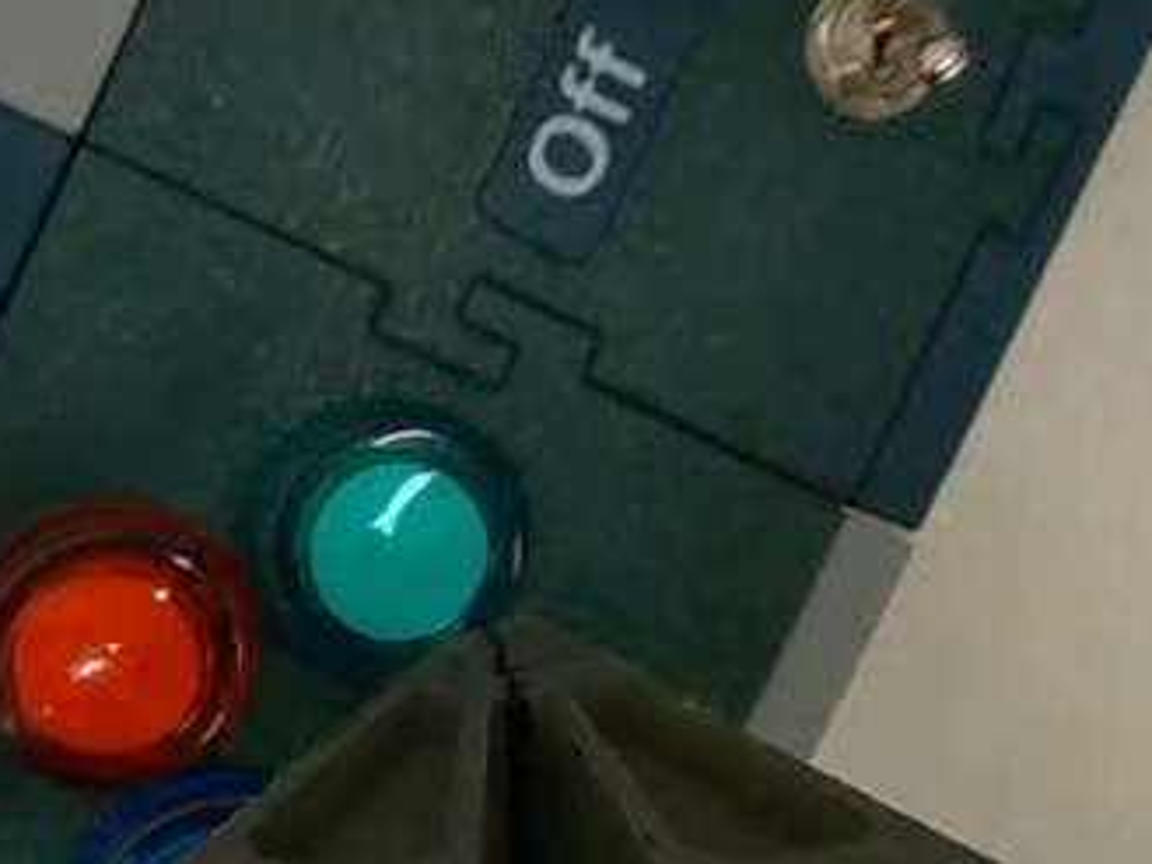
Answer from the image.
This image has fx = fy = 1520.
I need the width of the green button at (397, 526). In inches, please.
about 0.8 inches
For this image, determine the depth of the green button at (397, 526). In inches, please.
about 6.6 inches
